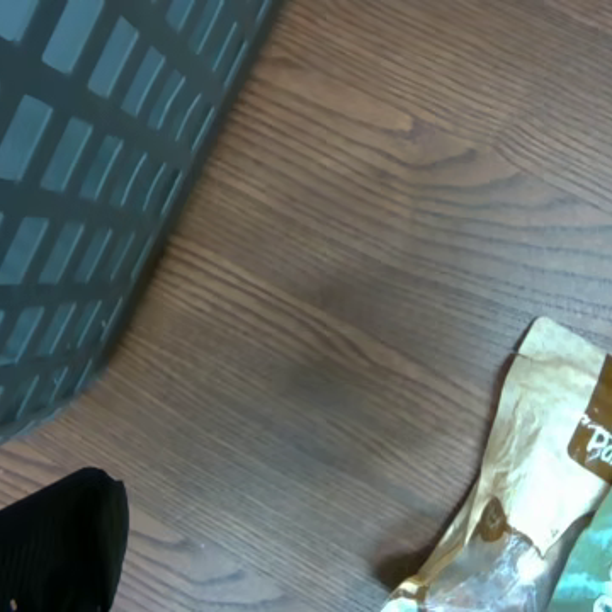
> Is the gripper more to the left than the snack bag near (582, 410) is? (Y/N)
Y
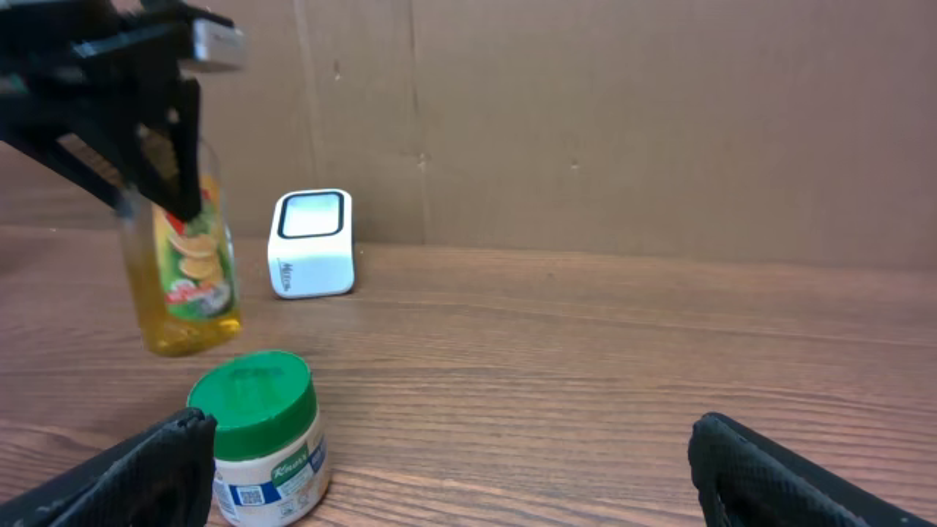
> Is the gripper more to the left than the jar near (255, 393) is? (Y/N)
N
